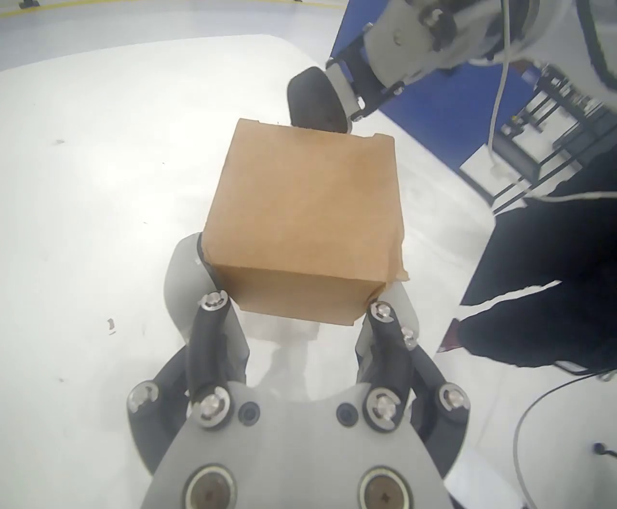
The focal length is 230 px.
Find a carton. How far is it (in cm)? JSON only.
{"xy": [308, 207], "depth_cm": 8.9}
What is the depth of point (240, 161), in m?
0.096
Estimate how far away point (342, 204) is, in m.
0.090
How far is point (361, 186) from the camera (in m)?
0.092
